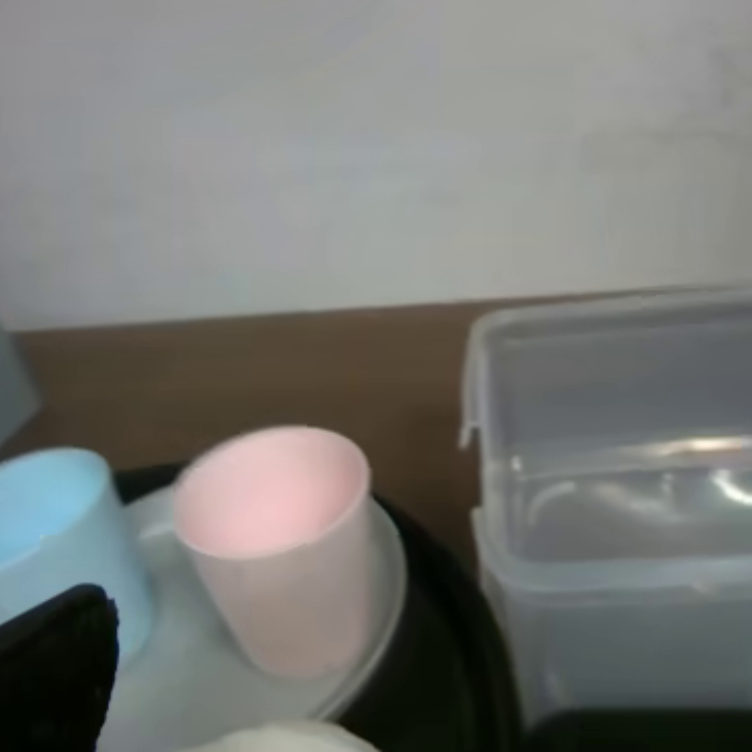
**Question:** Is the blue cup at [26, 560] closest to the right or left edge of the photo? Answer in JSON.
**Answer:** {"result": "left"}

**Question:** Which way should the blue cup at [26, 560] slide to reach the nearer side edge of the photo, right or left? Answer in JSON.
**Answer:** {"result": "left"}

